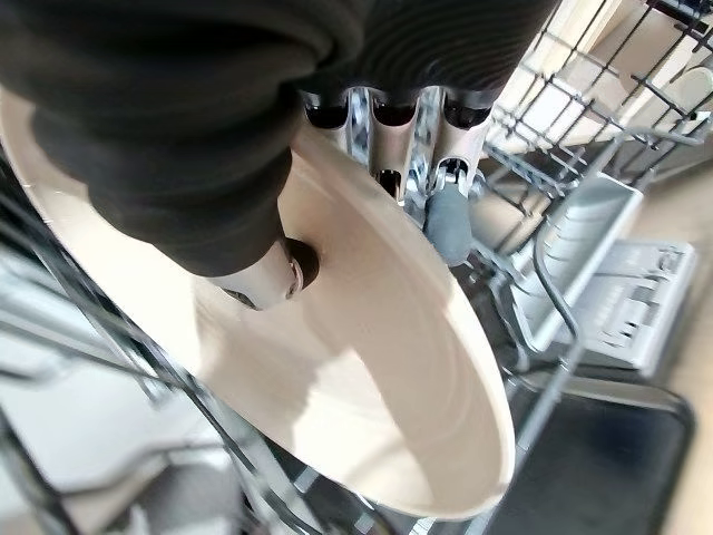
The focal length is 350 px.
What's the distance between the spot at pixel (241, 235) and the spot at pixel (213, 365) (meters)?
The distance is about 0.161 meters.
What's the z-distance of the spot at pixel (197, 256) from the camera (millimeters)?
It's roughly 66 millimeters from the lens.
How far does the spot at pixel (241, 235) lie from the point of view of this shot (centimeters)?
6.6 centimeters from the camera.
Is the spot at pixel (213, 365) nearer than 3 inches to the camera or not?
No.
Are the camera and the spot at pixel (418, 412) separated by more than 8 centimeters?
Yes.
